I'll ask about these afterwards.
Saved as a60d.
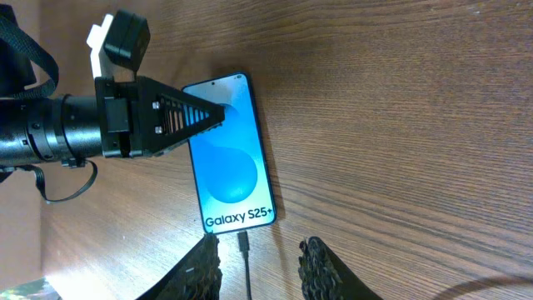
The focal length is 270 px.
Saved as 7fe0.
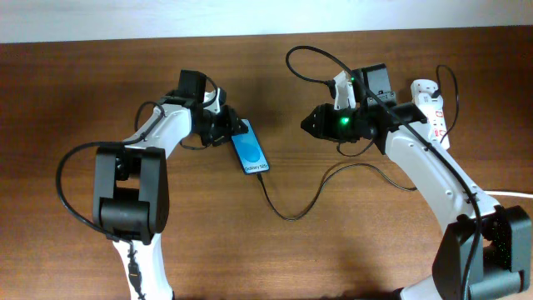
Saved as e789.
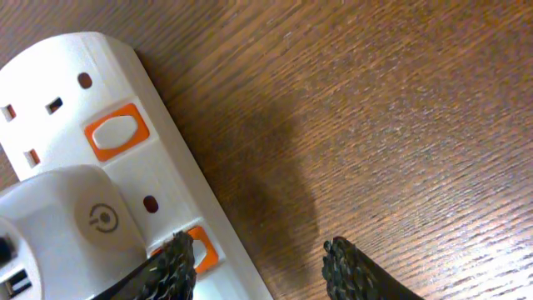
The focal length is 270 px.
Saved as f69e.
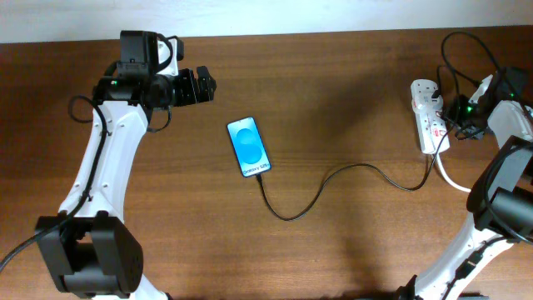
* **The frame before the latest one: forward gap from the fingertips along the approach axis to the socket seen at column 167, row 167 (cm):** 2
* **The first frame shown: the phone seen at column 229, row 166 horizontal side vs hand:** left
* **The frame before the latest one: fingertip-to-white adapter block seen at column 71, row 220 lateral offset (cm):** left 5
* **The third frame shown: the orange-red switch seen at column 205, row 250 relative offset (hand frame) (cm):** left 2, down 0, forward 0
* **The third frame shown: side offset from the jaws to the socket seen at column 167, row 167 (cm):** left 4
